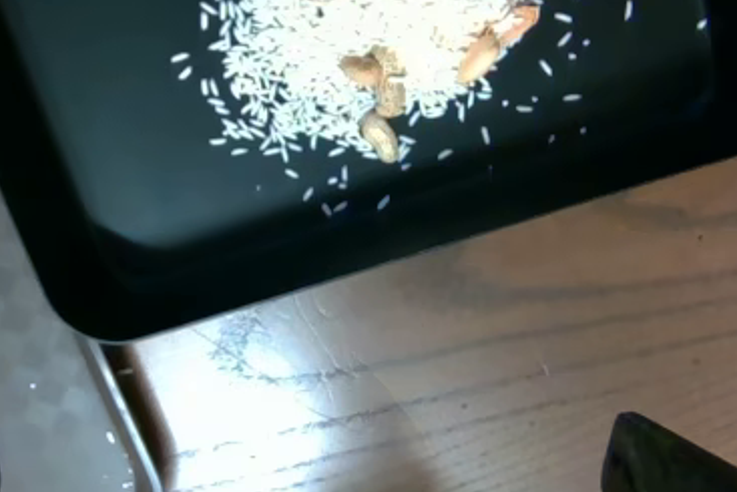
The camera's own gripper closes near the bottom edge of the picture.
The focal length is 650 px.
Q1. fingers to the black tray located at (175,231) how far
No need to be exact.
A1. About 18 centimeters straight-line.

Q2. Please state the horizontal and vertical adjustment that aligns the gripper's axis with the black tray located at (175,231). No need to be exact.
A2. It's 5 centimeters left and 4 centimeters down.

